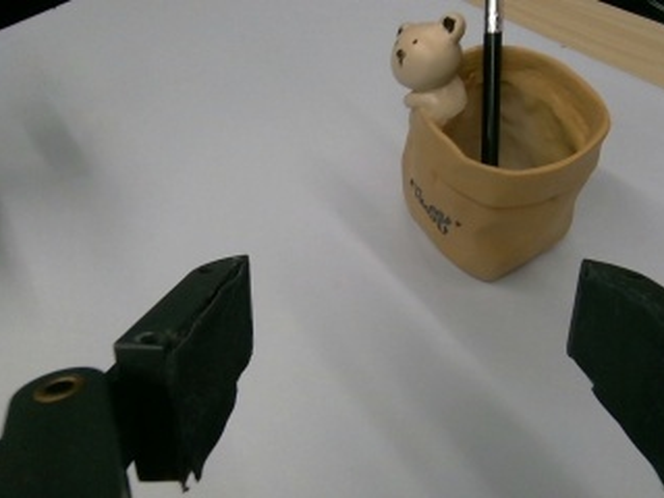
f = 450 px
sensor-to-surface at (374,46) distance ... 34.0 centimetres
sensor-to-surface at (598,198) distance ... 22.8 centimetres
sensor-to-black pen at (490,79) distance ... 19.0 centimetres
sensor-to-tan bag-shaped pen cup at (503,181) distance ... 15.6 centimetres
sensor-to-surface at (50,206) distance ... 31.2 centimetres
